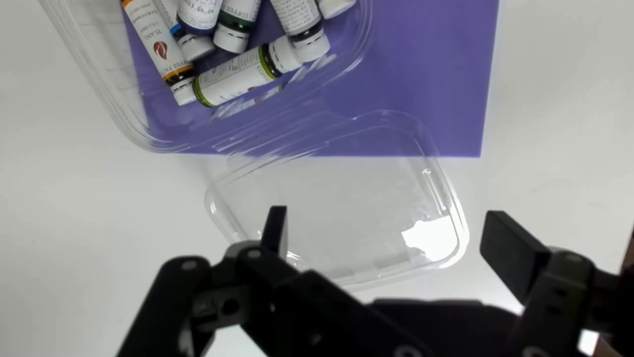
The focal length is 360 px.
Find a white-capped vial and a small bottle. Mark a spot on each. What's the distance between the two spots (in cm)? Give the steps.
White-capped vial: at (309, 31), depth ≈ 21.8 cm
Small bottle: at (240, 16), depth ≈ 23.0 cm
Offset in the image plane ≈ 4.6 cm
Depth offset = 23.0 − 21.8 = 1.2 cm
Total distance = √(offset in the image plane² + depth offset²) = √(4.6² + 1.2²) = 4.8 cm
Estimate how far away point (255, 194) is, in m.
0.31
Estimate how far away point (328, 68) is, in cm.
25.0
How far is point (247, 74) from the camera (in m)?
0.24
